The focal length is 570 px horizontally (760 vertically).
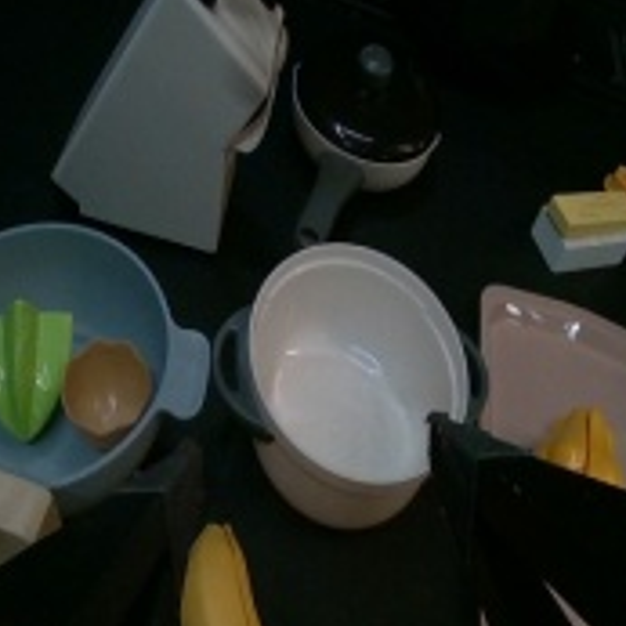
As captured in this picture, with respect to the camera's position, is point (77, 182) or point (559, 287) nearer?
point (77, 182)

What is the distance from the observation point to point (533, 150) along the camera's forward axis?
0.508m

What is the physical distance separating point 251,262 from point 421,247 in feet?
0.416

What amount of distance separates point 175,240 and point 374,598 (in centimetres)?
20.1

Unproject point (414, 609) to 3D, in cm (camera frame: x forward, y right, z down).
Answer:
(28.2, 5.2, 11.3)

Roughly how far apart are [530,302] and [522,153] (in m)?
0.144

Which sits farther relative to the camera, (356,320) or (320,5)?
(320,5)

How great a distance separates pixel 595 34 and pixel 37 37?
57.4cm

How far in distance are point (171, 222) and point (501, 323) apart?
22.6 centimetres

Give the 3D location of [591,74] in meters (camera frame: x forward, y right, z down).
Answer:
(0.592, 0.284, -0.182)

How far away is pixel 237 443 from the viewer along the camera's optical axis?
30.6 centimetres

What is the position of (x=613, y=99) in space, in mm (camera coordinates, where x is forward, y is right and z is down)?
(576, 299, -159)

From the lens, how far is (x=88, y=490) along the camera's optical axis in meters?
0.229

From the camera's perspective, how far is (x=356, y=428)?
0.317 m

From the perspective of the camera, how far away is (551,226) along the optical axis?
433 millimetres

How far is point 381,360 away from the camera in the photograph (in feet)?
1.098

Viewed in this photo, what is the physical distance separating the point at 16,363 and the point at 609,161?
50.1 centimetres

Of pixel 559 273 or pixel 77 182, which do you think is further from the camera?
pixel 559 273

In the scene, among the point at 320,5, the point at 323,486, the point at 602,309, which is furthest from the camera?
the point at 320,5

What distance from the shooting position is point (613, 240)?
17.16 inches

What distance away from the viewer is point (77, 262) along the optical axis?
0.955 feet

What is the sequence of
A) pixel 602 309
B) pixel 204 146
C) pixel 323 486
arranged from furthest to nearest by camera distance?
pixel 602 309 → pixel 204 146 → pixel 323 486

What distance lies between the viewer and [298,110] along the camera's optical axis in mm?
422
